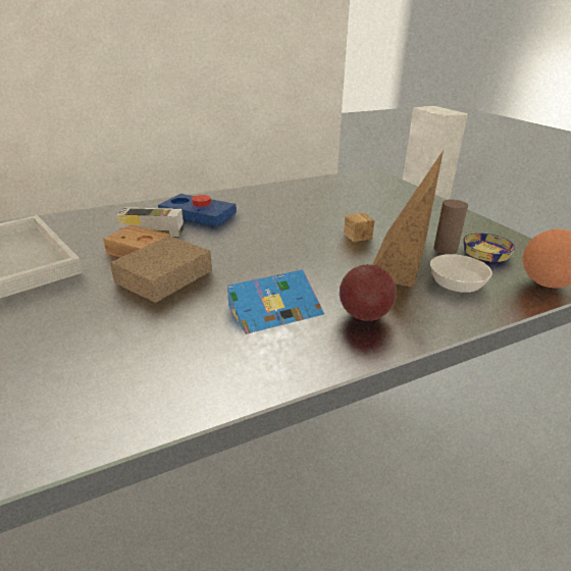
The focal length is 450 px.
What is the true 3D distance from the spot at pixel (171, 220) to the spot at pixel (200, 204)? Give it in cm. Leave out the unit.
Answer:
8.2
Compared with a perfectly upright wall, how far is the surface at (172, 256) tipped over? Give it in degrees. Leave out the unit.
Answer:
90
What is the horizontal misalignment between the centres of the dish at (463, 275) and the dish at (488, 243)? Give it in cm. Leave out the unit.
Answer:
10.1
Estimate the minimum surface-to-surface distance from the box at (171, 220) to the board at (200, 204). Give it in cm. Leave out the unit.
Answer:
3.2
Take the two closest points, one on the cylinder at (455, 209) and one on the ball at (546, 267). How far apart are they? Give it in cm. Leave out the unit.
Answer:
7.9
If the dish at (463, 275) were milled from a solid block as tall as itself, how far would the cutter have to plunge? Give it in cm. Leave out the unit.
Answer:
1.3
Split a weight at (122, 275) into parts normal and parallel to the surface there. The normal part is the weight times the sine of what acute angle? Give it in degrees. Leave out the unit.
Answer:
0
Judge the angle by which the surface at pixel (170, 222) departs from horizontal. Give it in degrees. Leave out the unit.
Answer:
90
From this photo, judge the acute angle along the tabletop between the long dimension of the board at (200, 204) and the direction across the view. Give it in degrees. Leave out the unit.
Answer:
25
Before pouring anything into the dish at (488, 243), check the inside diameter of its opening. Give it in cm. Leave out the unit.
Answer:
6.1
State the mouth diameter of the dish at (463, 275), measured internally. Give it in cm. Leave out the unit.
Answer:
6.5
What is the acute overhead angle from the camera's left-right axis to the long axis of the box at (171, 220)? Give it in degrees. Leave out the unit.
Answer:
3
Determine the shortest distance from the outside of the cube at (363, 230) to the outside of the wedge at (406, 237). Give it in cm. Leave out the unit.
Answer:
1.5
